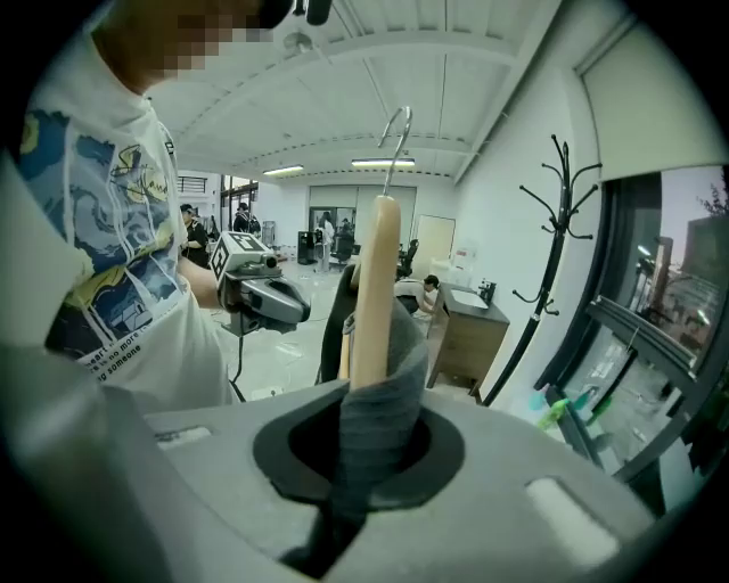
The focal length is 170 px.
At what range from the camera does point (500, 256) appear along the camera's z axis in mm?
1391

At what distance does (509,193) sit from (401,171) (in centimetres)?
370.9

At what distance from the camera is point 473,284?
6.752ft

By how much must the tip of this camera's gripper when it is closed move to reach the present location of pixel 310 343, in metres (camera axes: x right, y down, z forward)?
(-0.610, 0.521, 1.694)

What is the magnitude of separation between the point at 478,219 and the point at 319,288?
10.070 feet

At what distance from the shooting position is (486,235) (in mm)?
1815

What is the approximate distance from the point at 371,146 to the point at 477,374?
3.727m

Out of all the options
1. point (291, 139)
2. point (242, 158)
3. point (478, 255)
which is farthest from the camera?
point (242, 158)

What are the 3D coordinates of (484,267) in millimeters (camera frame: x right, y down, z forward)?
(1373, -282, 1765)

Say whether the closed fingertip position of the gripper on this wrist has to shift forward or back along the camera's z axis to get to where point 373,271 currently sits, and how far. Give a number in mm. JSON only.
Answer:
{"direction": "back", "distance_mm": 31}

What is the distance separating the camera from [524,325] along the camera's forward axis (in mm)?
842

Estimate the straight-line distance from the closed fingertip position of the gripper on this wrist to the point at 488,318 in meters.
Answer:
1.274

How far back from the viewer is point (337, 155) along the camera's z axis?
3.274 metres

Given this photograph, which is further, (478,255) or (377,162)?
(377,162)

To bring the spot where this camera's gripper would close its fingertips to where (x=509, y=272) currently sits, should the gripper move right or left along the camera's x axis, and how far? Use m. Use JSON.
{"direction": "right", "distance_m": 1.188}

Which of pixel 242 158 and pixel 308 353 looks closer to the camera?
pixel 308 353

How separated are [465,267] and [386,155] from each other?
9.129ft

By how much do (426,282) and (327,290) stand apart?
1.947 m

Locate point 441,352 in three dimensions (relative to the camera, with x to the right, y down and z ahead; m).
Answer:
(0.579, 0.474, 1.230)

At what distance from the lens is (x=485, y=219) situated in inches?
74.40

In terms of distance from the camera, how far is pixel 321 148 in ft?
9.424

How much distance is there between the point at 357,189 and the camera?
4665 millimetres

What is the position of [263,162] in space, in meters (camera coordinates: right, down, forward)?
(-2.681, -3.371, 3.471)

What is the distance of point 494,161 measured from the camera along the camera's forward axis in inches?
61.87

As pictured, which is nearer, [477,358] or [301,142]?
[477,358]

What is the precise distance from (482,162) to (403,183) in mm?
2483

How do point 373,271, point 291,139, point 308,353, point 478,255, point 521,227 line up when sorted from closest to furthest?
point 373,271
point 521,227
point 308,353
point 478,255
point 291,139
